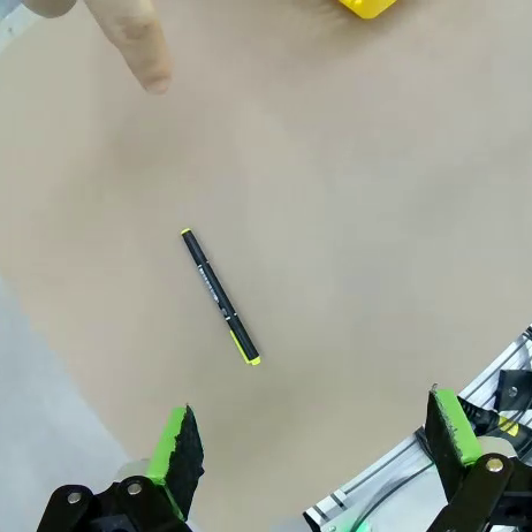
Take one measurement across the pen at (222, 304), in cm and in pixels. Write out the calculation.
Actual size ≈ 13.5 cm
Endpoints: (182, 230), (256, 364)
Size in the image = √((256 − 182)² + (364 − 230)²) = 153 px
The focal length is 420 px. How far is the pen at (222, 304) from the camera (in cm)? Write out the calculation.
Distance from the camera = focal length × actual size ÷ size in the image = 420 × 13.5 ÷ 153 = 37.1 cm
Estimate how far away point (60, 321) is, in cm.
35.7
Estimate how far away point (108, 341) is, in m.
0.360
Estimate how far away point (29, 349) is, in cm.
120.2
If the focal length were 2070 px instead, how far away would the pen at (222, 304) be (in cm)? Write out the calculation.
Distance from the camera = focal length × actual size ÷ size in the image = 2070 × 13.5 ÷ 153 = 182.6 cm
